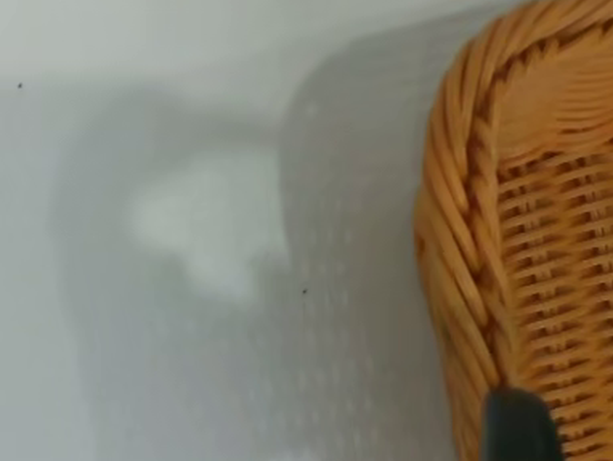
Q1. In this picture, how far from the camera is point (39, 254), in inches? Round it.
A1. 9 in

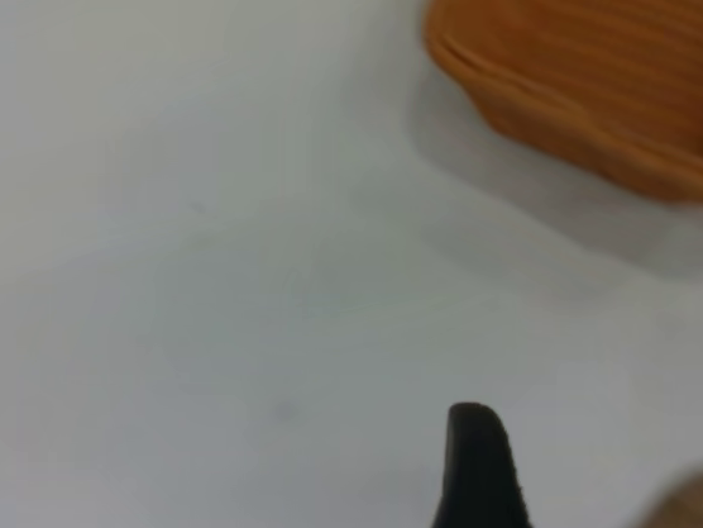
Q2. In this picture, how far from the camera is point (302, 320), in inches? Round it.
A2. 17 in

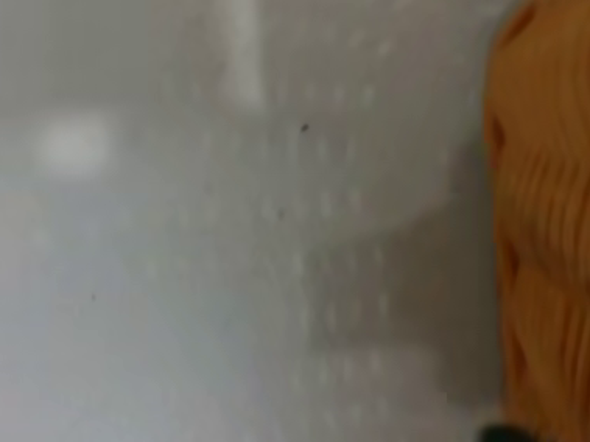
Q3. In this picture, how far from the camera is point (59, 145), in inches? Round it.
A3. 5 in

